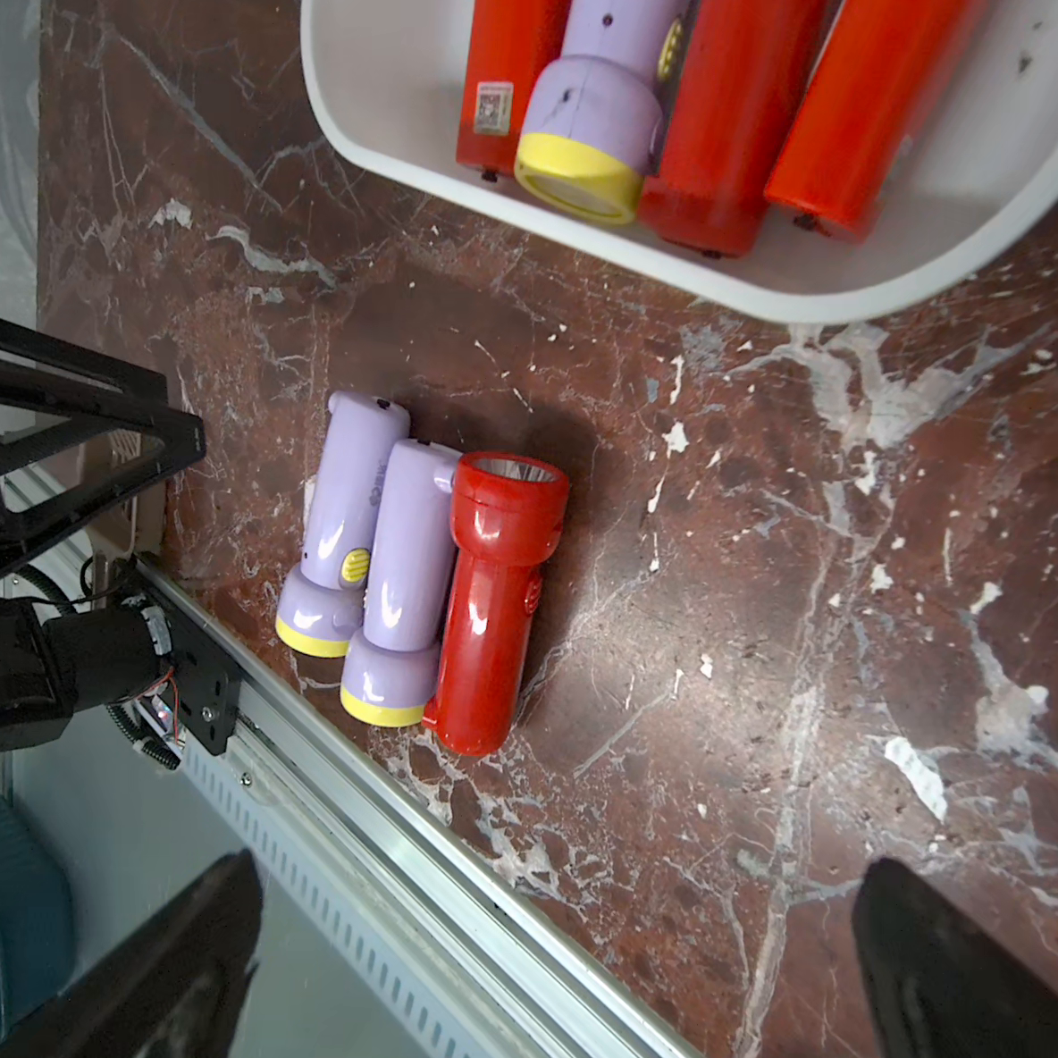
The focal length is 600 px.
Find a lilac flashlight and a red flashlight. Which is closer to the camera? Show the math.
Lilac flashlight: at (318, 617), depth ~ 29.5 cm
Red flashlight: at (509, 491), depth ~ 22.4 cm
Comparison: 22.4 < 29.5
Closer to the camera: red flashlight
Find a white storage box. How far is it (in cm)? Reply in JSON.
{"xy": [1057, 59], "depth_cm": 15.8}
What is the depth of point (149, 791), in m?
0.504
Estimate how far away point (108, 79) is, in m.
0.416
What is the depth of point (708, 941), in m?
0.245
